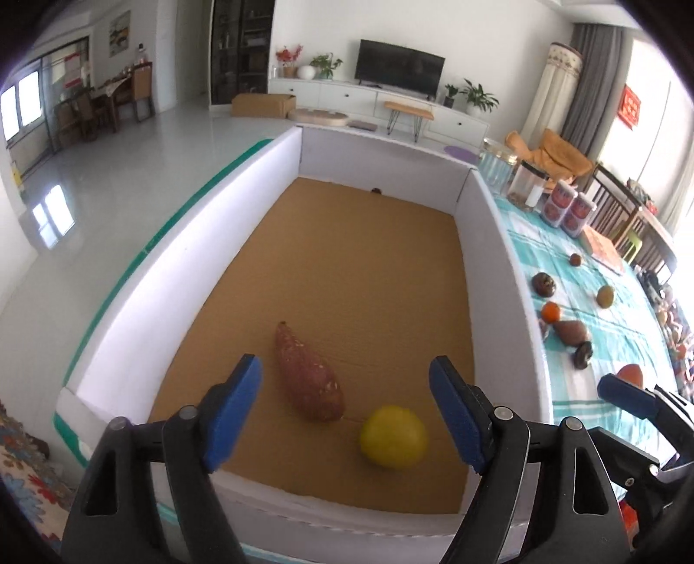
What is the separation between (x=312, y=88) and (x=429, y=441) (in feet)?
9.876

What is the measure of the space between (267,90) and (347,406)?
3.150 m

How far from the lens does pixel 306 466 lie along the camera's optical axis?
0.571 feet

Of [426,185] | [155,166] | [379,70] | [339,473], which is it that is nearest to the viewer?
[339,473]

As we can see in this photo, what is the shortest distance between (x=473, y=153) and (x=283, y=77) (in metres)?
2.232

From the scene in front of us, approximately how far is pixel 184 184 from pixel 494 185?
173.9 cm

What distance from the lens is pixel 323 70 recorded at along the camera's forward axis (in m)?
2.129

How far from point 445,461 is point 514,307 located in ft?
0.486

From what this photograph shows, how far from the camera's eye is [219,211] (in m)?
0.239

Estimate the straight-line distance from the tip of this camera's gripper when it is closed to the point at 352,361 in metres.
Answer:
0.117

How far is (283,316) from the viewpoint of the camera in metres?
0.262

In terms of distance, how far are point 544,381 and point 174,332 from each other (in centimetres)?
30.5

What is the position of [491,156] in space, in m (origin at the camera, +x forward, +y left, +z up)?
(0.473, -0.326, 0.287)

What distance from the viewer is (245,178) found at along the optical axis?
26.9 cm

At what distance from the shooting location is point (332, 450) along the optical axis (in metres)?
0.186

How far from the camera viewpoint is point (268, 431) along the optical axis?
0.616 ft

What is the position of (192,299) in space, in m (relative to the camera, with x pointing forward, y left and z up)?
(0.229, 0.146, -0.011)

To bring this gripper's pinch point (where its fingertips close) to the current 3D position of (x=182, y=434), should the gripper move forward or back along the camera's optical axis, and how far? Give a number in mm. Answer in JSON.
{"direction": "back", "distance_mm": 71}

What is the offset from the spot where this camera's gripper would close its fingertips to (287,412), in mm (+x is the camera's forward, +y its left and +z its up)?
(70, 46, -69)

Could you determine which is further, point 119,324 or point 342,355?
point 342,355

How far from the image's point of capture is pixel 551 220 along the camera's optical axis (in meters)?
0.520

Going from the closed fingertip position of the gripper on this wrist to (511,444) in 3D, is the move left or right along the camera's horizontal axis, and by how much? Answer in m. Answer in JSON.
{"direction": "right", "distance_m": 0.048}

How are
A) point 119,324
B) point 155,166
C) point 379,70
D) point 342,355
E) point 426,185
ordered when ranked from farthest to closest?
point 379,70, point 155,166, point 426,185, point 342,355, point 119,324

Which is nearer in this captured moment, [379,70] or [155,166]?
[155,166]

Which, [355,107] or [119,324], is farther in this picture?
[355,107]

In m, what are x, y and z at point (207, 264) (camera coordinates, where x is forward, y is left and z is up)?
(0.244, 0.137, 0.022)

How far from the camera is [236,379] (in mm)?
91
